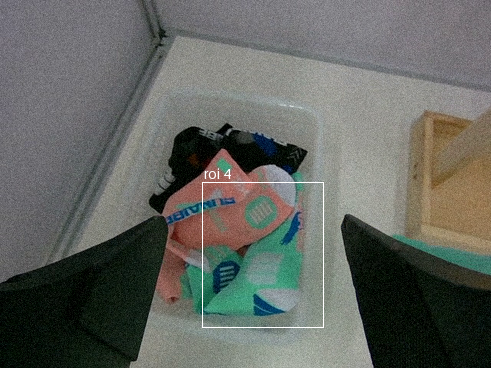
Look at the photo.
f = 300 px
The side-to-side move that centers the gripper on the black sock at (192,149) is 0.09 m left.
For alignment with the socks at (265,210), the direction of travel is right.
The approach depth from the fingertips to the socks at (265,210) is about 0.17 m.
